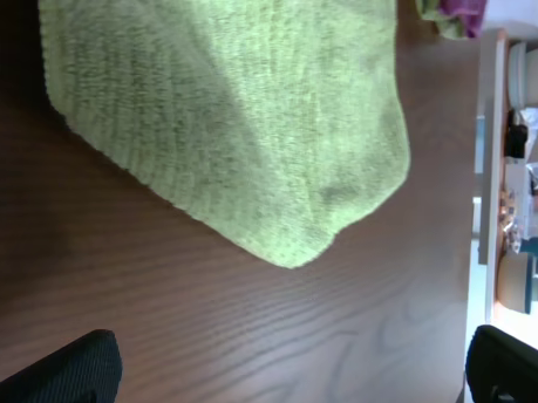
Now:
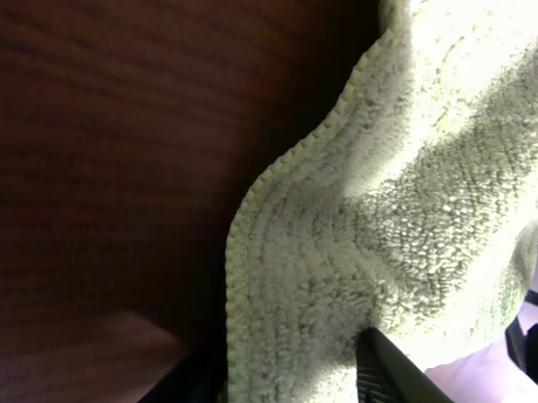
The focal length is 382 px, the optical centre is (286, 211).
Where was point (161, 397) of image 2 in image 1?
on the gripper
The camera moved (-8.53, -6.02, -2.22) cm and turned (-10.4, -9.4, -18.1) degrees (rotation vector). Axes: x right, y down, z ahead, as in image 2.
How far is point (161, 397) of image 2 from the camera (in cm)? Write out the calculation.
Same point in image 1: it moves with the camera, so can't triangulate
Depth ≈ 6.2 cm
